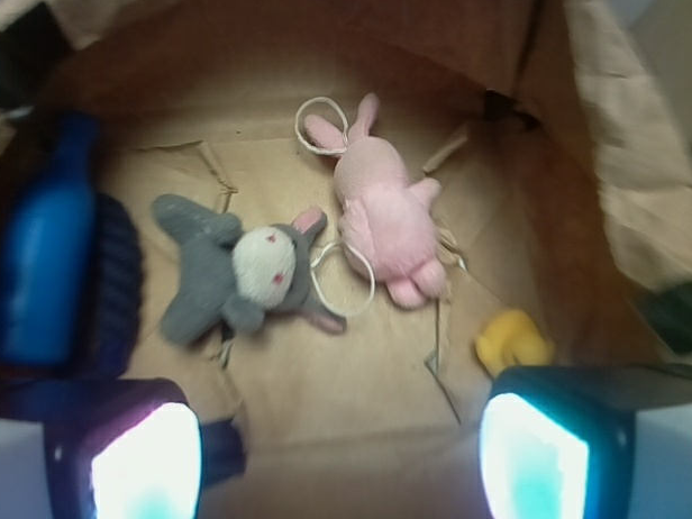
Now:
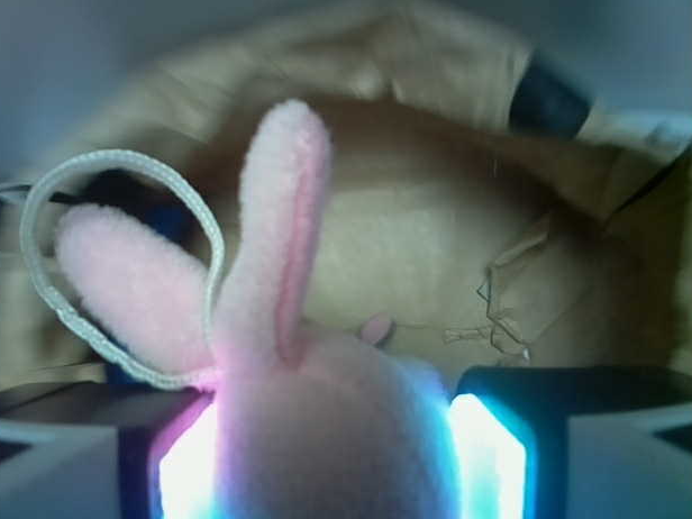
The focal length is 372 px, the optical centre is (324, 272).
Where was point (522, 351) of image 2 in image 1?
[457, 260]
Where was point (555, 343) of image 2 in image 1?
[487, 249]
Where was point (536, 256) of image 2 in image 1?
[459, 169]
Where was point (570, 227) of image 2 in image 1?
[483, 142]
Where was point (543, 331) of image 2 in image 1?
[474, 239]
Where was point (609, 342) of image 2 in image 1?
[536, 242]
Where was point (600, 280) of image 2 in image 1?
[517, 187]
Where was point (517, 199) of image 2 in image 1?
[434, 122]
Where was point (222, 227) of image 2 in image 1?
hidden
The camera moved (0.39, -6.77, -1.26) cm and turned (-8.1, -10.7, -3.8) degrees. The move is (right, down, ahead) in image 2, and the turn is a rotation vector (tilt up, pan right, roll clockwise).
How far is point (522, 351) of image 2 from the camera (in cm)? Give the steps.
In image 1: (457, 260)
Lens distortion: small
With the camera's turn undone = (457, 260) rotated by (8.1, 10.7, 3.8) degrees = (547, 215)
Disparity in y = 215 − 351 = -136 px
Pixels from centre = 215 − 272 = -57 px
Depth = (focal length × move down − pixels from centre × move ahead) ÷ disparity = (372 × (-6.77) − (-57) × (-1.26)) ÷ (-136) = (-2518.44 − 71.82) ÷ (-136) = -2590.26 ÷ (-136) = 19.0 cm
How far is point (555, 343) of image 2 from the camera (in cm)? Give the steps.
In image 1: (487, 249)
Lens distortion: too large to triangulate
Depth by eye ≈ 18.5 cm
